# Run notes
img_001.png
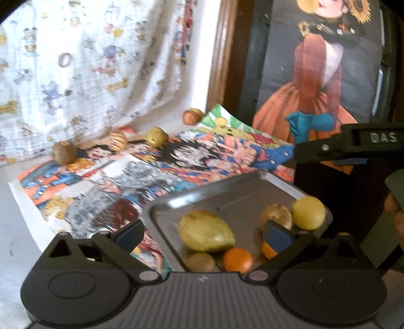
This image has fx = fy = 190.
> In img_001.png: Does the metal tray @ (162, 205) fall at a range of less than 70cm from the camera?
yes
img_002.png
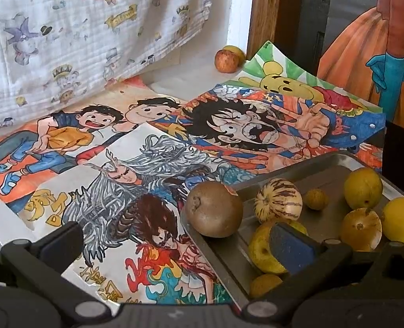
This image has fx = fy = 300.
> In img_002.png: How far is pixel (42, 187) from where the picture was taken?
About 31.1cm from the camera.
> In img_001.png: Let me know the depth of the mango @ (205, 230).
That's 20.5cm.
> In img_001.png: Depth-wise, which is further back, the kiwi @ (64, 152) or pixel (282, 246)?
the kiwi @ (64, 152)
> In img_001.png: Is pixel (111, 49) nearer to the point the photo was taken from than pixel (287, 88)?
yes
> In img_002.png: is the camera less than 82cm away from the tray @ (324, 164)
yes
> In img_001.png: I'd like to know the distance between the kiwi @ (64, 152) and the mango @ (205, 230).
Roughly 35.7cm in a straight line.
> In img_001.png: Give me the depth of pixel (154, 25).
It's about 40.9cm away.
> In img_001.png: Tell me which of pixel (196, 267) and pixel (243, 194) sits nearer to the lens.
That's pixel (196, 267).
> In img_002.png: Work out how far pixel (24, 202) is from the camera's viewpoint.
28.6cm, roughly.
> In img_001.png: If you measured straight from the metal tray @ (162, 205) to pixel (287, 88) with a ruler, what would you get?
Estimated: 83.0cm.
